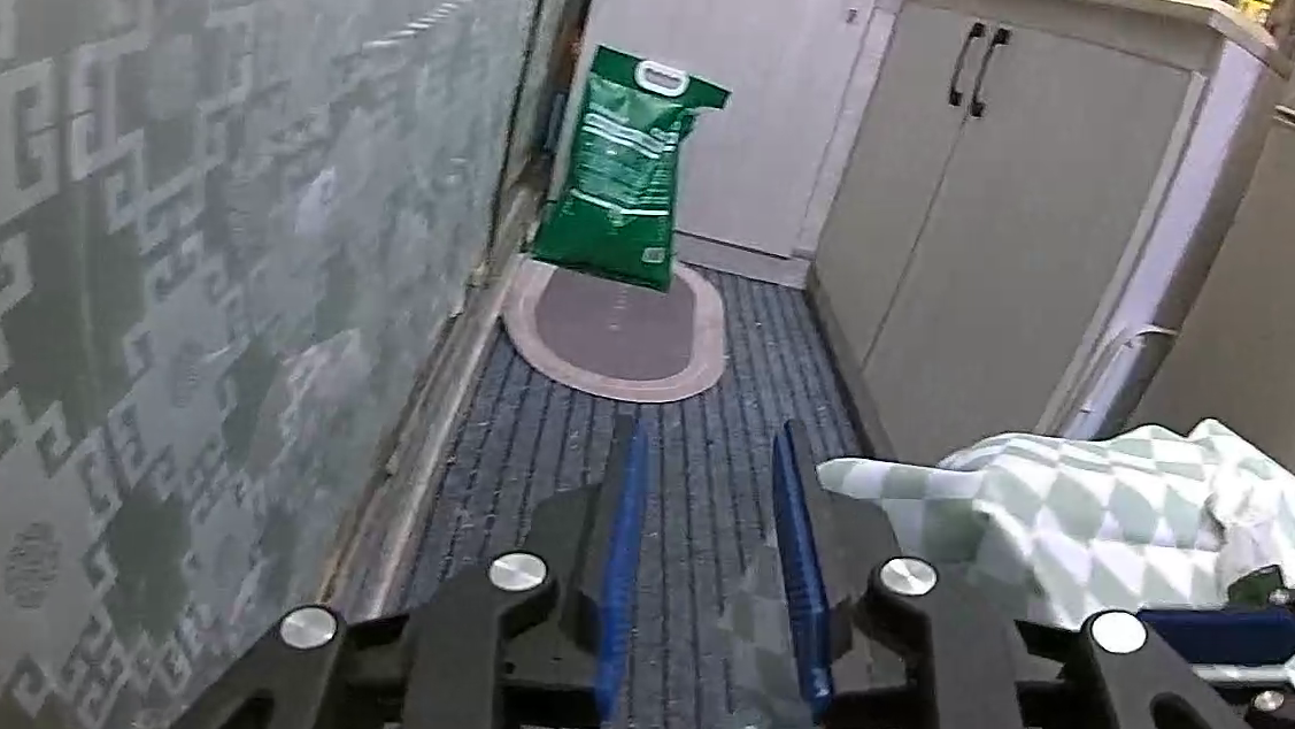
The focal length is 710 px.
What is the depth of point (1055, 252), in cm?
68.9
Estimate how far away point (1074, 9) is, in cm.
71.9
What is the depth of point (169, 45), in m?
0.165
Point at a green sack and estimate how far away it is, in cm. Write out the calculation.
Pixel: (609, 222)
Opposite edges: (598, 275), (663, 66)
Apparent span = √((663 - 598)² + (275 - 66)²) = 219 px
True span ≈ 41.8 cm
Distance from the camera = focal length × true span / apparent span = 710 × 41.8 / 219 = 135.5 cm
